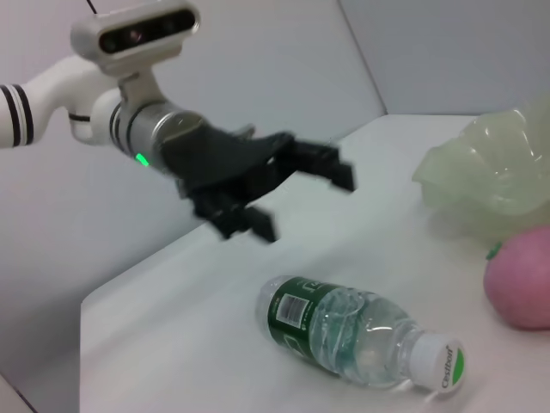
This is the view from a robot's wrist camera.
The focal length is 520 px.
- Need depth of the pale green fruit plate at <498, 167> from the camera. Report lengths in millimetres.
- 523 millimetres
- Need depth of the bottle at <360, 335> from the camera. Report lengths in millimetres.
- 336 millimetres
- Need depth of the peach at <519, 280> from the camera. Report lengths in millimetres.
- 319 millimetres
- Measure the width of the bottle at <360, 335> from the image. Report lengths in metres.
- 0.061 metres
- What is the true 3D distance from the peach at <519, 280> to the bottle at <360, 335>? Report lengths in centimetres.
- 10.3 centimetres
